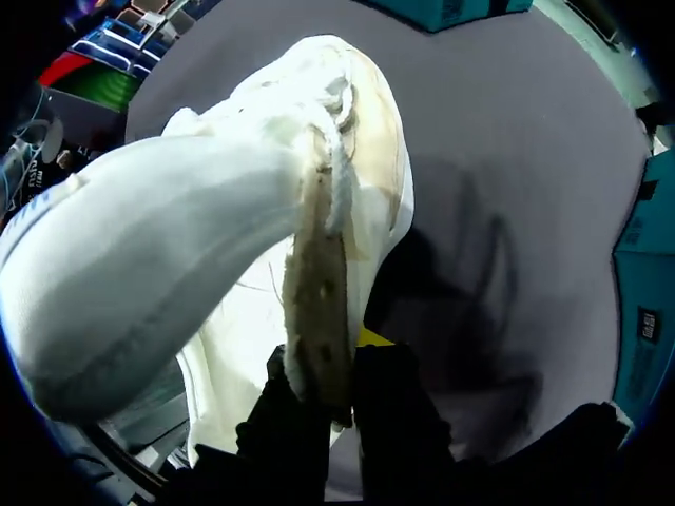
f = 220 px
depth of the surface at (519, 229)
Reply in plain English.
15.5 cm from the camera.
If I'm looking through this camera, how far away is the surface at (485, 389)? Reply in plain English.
Roughly 15.7 cm from the viewpoint.
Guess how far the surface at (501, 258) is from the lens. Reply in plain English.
Its depth is about 16.0 cm.
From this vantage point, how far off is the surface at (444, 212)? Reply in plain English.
Roughly 17.5 cm.
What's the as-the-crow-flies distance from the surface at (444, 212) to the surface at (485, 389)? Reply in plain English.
Somewhere around 18.9 cm.
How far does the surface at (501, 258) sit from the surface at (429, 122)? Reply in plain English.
Estimated: 14.0 cm.
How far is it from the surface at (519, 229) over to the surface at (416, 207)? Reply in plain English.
10.2 cm or so.
